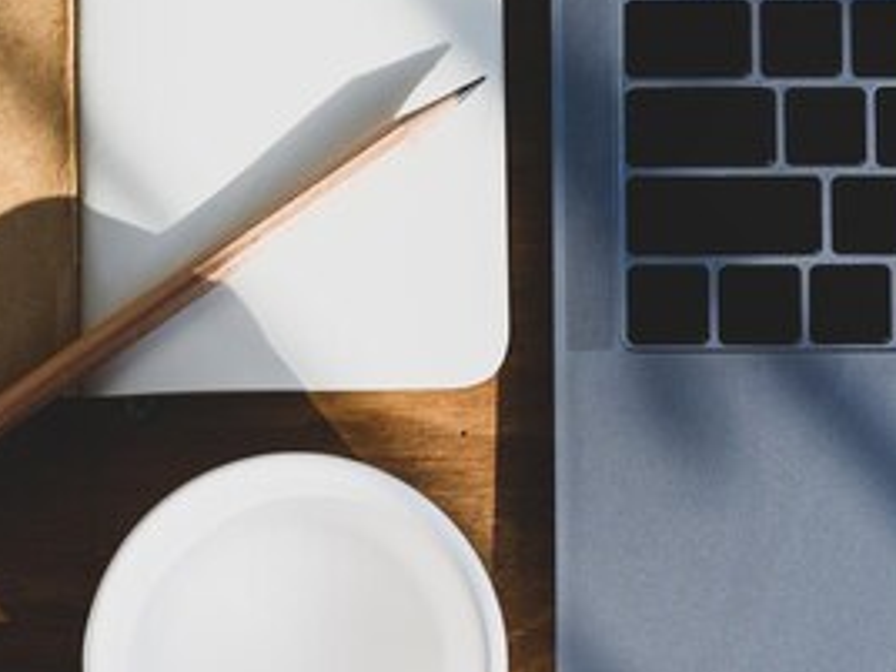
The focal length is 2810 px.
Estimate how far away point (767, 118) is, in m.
0.58
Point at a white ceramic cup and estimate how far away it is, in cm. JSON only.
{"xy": [289, 670], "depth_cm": 58.6}
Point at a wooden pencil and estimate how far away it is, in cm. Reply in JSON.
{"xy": [148, 305], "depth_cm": 57.6}
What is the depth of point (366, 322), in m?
0.59
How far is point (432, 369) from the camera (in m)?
0.59
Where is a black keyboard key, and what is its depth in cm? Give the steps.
Position in the image: (723, 215)
Opposite edges: (630, 215), (820, 215)
Size in pixels = 820 - 630 = 190 px
True size ≈ 3.9 cm
Depth = focal length × true size / size in pixels = 2810 × 3.9 / 190 = 57.7 cm
